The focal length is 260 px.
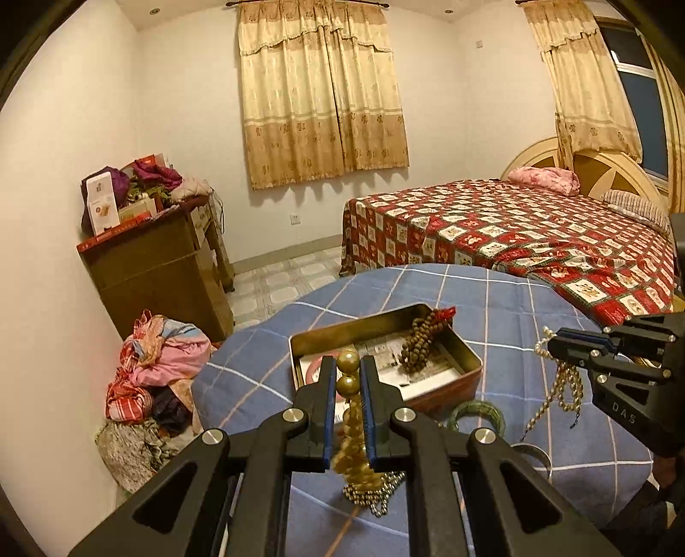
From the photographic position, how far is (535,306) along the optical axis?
1.255 feet

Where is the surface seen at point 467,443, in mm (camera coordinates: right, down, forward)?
(35, 43, 61)

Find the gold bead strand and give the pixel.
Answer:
(348, 387)

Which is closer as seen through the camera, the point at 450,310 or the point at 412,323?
the point at 450,310

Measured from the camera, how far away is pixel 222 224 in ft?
6.734

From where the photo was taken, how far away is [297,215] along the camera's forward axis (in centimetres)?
231.3

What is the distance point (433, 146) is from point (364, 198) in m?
1.671

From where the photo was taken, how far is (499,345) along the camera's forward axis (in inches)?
13.19

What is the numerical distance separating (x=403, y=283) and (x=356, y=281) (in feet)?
0.310

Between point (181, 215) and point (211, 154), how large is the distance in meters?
1.253

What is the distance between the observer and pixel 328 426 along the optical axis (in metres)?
0.071

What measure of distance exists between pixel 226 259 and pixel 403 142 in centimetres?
199.8

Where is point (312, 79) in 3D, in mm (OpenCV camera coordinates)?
(-286, -1869, 1699)

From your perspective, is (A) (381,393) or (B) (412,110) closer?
(A) (381,393)

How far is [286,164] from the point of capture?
78.83 inches

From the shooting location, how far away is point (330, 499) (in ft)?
0.608

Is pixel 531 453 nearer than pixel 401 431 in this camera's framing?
No

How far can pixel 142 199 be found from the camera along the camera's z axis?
94.5 cm
